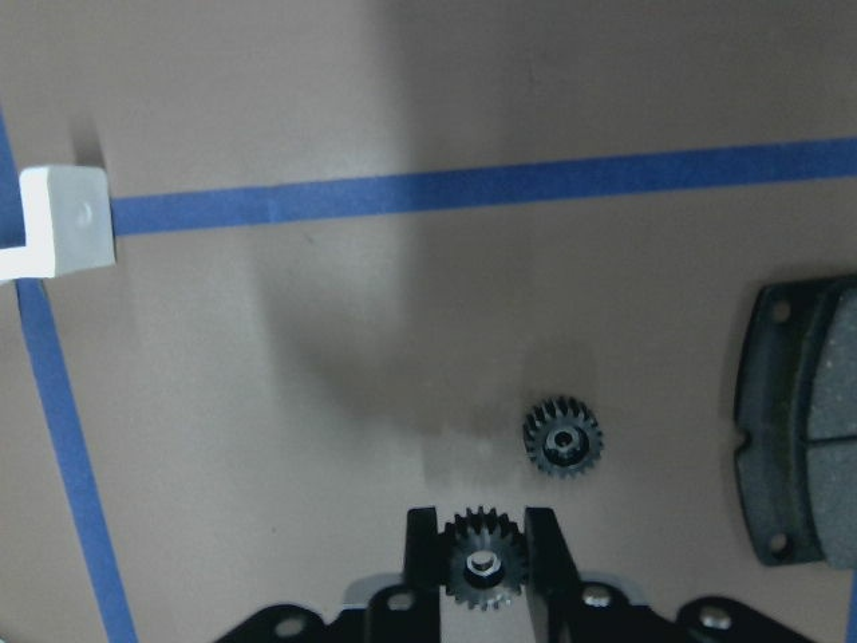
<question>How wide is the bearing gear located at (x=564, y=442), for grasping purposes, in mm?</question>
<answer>21</answer>
